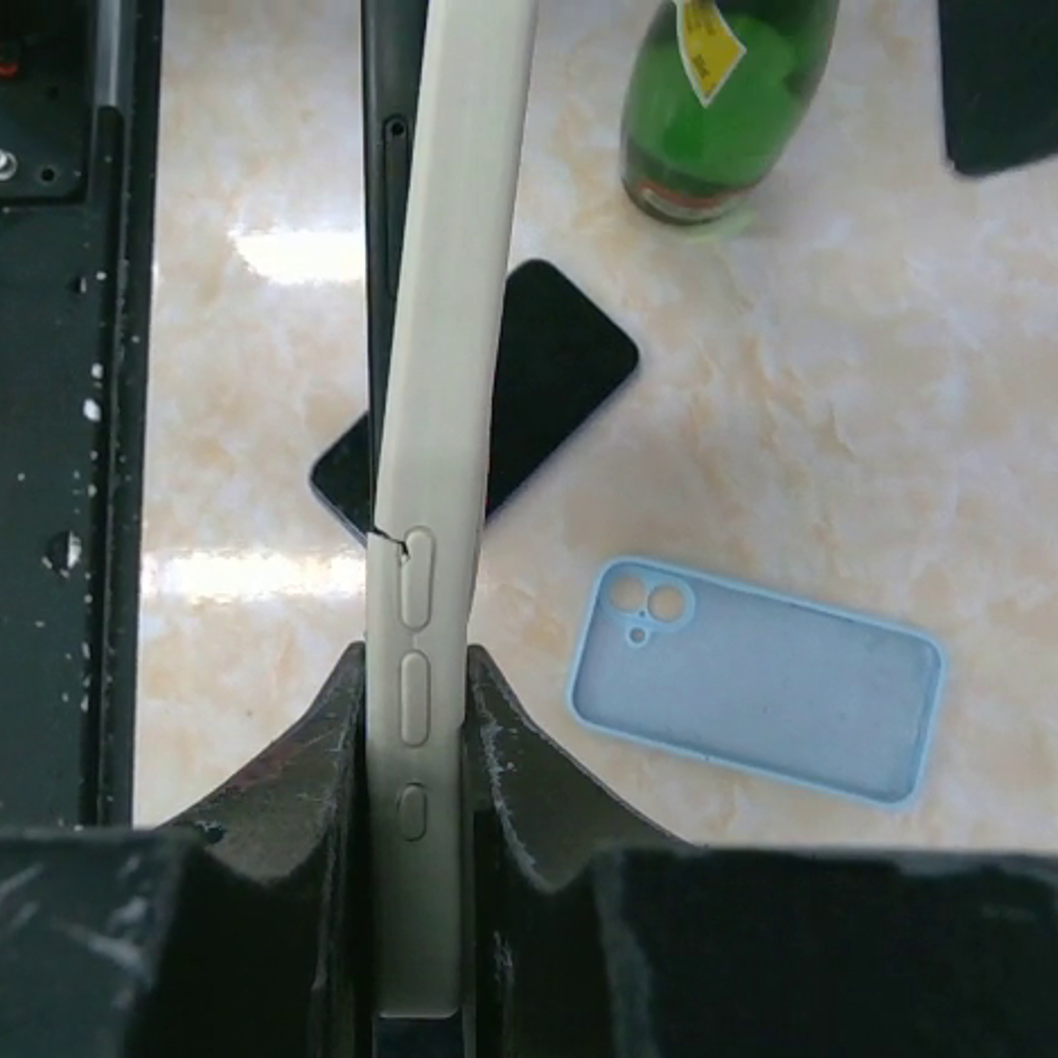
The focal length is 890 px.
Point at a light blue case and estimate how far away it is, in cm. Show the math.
Pixel: (747, 677)
Endpoints: (581, 634), (932, 725)
Apparent size = sqrt((932 - 581)^2 + (725 - 634)^2) = 363 px
Real size: about 15.3 cm
Depth = focal length * real size / apparent size = 890 * 15.3 / 363 = 37.5 cm
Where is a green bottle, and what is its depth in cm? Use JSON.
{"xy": [727, 73], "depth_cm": 29.5}
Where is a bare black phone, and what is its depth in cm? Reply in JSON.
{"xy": [567, 355], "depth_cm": 38.8}
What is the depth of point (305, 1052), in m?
0.06
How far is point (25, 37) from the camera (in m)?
0.40
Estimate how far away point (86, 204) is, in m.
0.41
